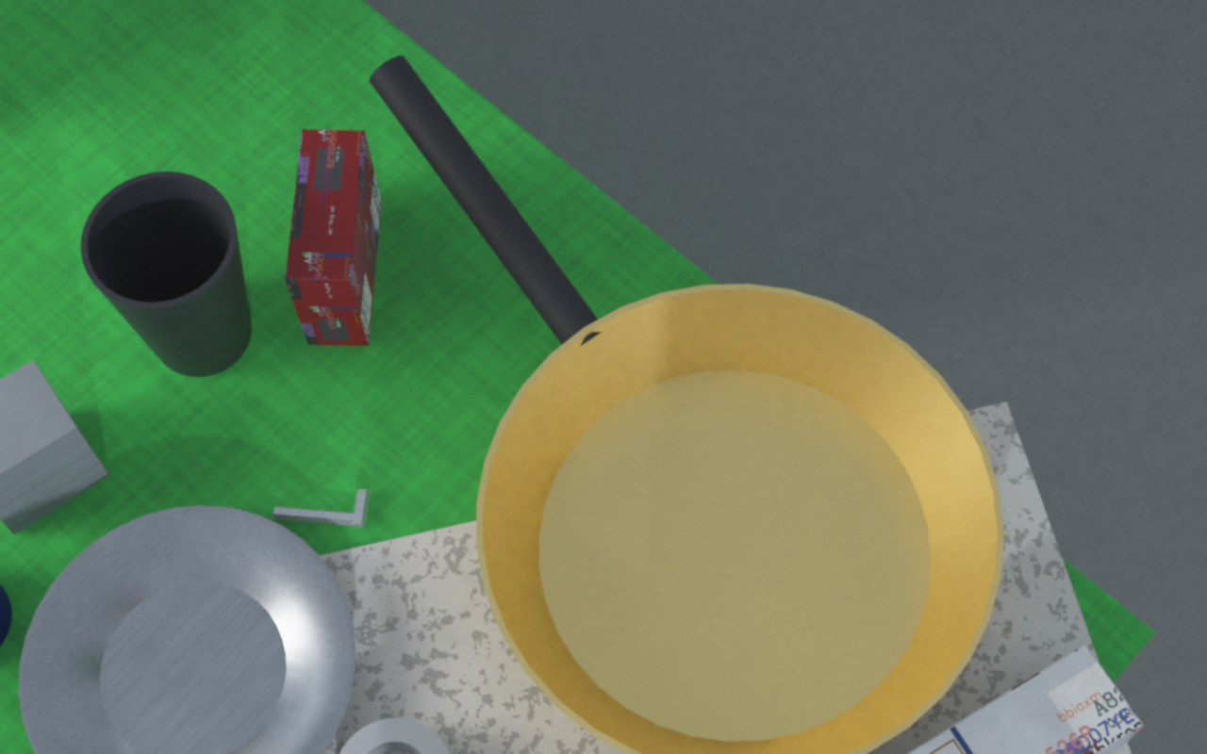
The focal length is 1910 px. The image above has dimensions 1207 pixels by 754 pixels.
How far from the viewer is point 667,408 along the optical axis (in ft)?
3.066

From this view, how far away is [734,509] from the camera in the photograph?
2.994 ft

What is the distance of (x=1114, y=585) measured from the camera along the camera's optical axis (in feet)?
5.024

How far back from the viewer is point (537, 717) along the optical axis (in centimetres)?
87.6

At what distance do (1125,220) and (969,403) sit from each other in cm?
23.1

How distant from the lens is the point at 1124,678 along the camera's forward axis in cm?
150.0

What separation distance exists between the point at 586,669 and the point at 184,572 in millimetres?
196

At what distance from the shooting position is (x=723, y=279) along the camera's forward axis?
5.412 ft

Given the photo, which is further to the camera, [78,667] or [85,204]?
[85,204]

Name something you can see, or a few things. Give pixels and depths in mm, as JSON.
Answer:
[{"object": "pan", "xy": [722, 505], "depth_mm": 913}, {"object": "box", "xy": [334, 237], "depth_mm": 900}]

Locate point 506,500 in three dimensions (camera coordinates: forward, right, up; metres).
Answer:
(0.888, -0.045, -0.058)

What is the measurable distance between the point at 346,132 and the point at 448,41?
0.852 metres

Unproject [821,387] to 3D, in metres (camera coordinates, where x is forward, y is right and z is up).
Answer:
(0.936, 0.107, -0.005)

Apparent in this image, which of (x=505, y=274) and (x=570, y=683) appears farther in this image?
(x=505, y=274)

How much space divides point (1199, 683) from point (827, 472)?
2.324 feet

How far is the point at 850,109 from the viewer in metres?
1.719

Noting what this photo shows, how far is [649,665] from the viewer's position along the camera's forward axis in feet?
2.891

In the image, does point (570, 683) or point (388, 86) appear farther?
point (388, 86)
